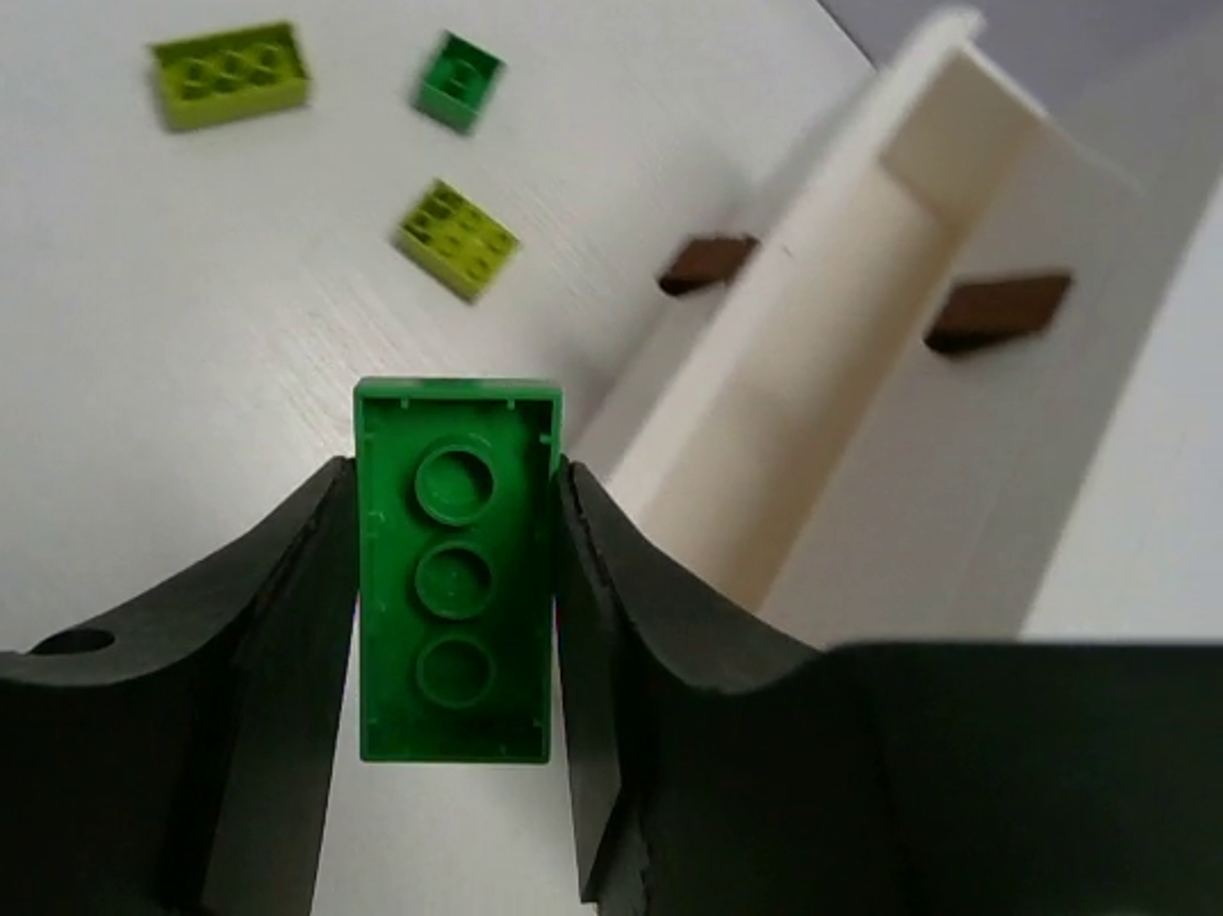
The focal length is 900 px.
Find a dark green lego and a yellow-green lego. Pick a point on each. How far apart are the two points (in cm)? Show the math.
Dark green lego: pixel (454, 454), depth ≈ 14.4 cm
Yellow-green lego: pixel (447, 233), depth ≈ 39.8 cm
Gap in the image plane ≈ 7.9 cm
Depth gap = 39.8 - 14.4 = 25.4 cm
Total distance = √(gap in the image plane² + depth gap²) = √(7.9² + 25.4²) = 26.6 cm
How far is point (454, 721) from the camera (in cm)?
14.8
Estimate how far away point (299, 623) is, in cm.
9.6
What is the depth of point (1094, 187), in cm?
24.7
